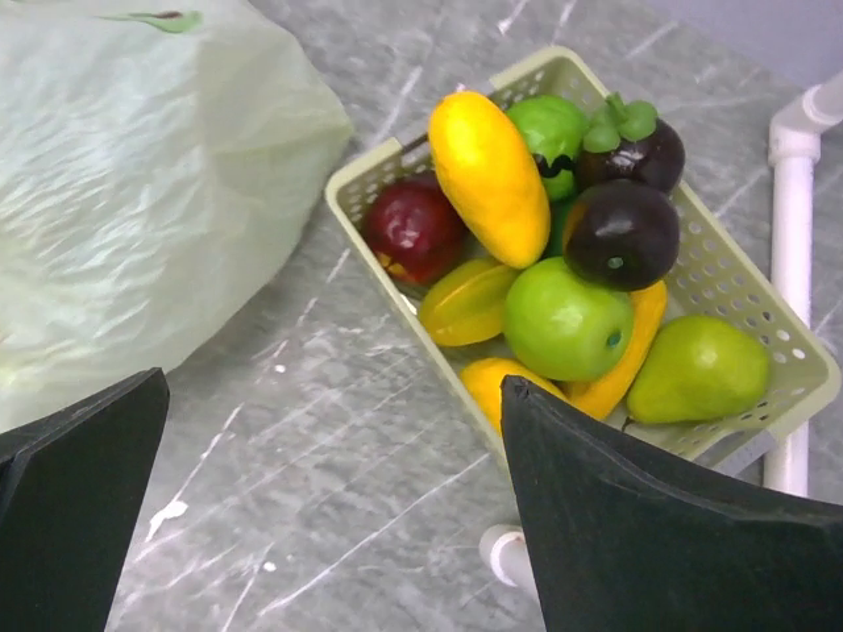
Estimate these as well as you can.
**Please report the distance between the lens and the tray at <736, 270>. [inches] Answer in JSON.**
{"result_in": 14.8}

